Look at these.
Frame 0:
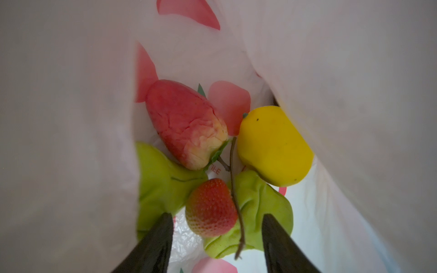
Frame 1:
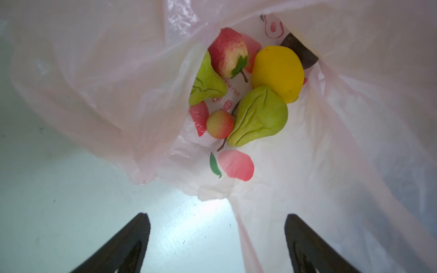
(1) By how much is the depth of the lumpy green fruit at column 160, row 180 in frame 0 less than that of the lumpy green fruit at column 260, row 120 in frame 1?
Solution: 0.096 meters
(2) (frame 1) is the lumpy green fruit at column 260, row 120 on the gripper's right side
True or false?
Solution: true
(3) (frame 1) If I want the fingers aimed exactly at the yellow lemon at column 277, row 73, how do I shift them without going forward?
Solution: right 0.087 meters and up 0.066 meters
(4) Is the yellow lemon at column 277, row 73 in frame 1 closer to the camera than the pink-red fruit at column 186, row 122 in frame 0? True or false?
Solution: false
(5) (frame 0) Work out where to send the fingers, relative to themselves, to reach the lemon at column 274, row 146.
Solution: right 0.053 meters, up 0.018 meters and forward 0.057 meters
